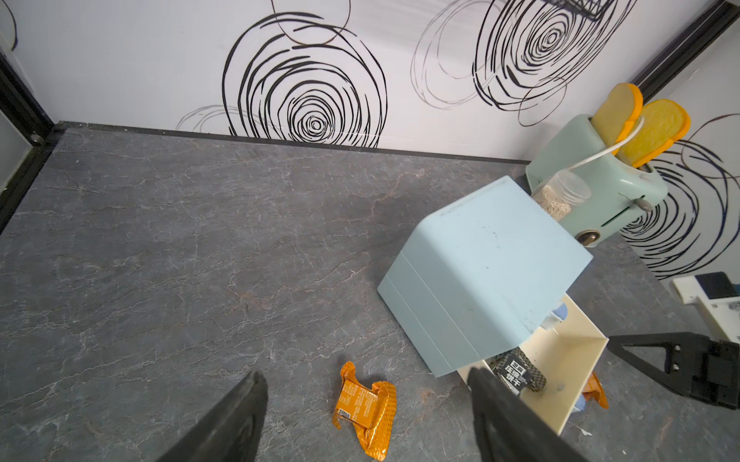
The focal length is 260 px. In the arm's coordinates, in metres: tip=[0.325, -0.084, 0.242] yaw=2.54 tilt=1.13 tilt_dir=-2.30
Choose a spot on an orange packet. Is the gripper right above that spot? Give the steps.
Orange packet: pixel (366, 406)
Spot straight below the gripper: (310, 421)
Gap right in the image ≈ 0.056 m
Gap up in the image ≈ 0.012 m
Image right, in the arm's axes = (cos(yaw), sin(yaw)) = (cos(2.54), sin(2.54)) = (-0.824, 0.566)
Image up, in the arm's axes = (-sin(yaw), cos(yaw)) = (-0.566, -0.824)
Move = gap right × image right + gap up × image up = 0.056 × (-0.824, 0.566) + 0.012 × (-0.566, -0.824) = (-0.053, 0.022) m
New position = tip + move = (0.325, -0.084) + (-0.053, 0.022) = (0.272, -0.062) m
Length of the move = √((-0.053)² + 0.022²) = 0.057 m
Lined up (within 0.02 m)? 0.057 ≥ 0.02, so no
